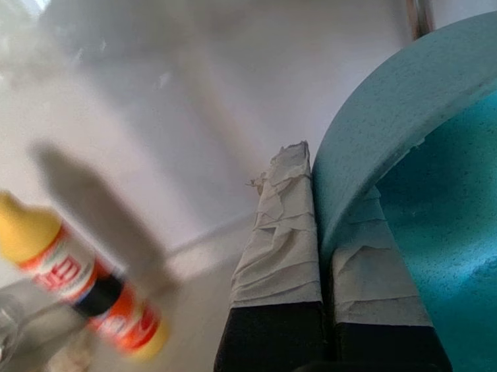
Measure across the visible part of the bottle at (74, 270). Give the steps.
Physical size: about 4.6 cm
Opposite edges: (56, 294), (90, 251)
Size in pixels = sqrt((90 - 56)^2 + (294 - 251)^2) = 55 px
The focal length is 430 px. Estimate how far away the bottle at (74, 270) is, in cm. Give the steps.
Distance = focal length * physical size / size in pixels = 430 * 4.6 / 55 = 36.0 cm
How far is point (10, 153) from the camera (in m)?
0.406
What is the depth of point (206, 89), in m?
0.410
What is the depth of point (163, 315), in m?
0.509
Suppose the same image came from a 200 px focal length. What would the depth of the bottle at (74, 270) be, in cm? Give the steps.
Distance = focal length * physical size / size in pixels = 200 * 4.6 / 55 = 16.7 cm
